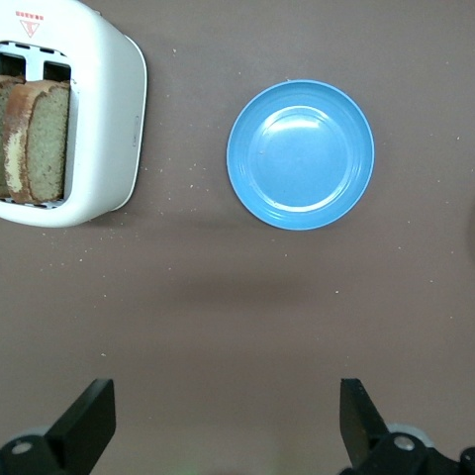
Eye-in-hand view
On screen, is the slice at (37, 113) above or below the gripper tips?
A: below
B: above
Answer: B
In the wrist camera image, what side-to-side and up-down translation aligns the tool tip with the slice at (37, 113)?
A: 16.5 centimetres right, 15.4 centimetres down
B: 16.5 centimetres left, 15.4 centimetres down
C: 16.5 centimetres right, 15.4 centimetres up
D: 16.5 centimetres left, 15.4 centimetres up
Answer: D
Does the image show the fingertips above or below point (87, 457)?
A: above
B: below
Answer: A
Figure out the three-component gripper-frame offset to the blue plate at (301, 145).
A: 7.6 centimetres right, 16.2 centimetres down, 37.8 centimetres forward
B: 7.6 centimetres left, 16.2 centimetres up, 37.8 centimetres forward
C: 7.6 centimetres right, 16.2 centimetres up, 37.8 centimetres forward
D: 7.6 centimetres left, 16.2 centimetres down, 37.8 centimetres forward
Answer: C
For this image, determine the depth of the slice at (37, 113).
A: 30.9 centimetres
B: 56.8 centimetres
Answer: A
